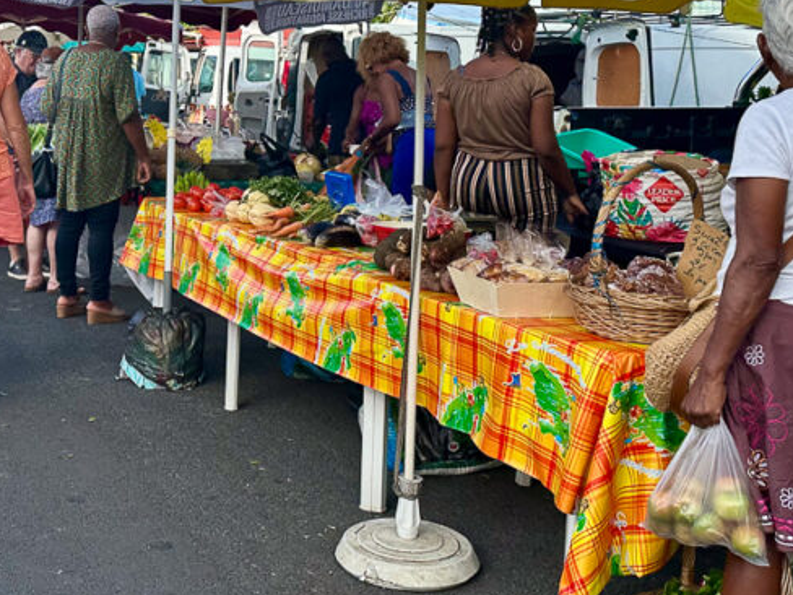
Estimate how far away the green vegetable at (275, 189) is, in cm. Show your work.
Edges: (249, 191), (308, 188)
Physical span: about 31.2 cm
Span in pixels = sqrt((308 - 249)^2 + (191 - 188)^2) = 59 px
Focal length: about 1090 px
Depth = focal length * physical span / span in pixels = 1090 * 31.2 / 59 = 576.4 cm
